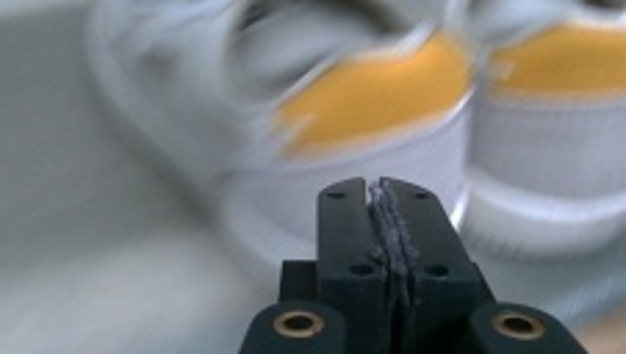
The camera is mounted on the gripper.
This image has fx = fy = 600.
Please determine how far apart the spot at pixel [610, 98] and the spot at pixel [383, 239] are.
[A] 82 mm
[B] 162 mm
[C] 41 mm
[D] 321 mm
[A]
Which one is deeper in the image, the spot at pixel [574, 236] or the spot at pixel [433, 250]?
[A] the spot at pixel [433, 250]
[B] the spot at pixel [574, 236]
[B]
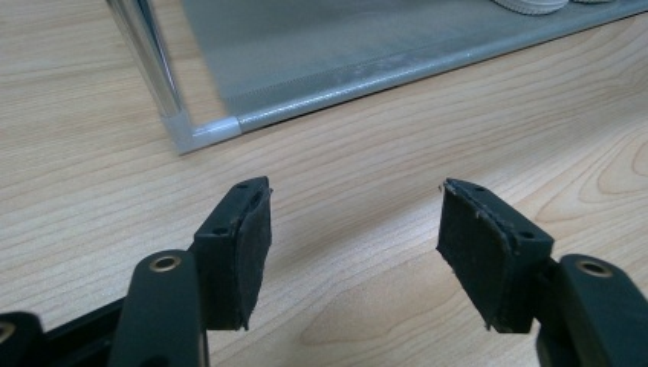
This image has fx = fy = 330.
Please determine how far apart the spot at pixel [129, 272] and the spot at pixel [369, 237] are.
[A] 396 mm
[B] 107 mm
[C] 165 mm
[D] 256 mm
[B]
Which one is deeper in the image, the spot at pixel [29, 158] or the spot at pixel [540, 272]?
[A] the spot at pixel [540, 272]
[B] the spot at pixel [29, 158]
[B]
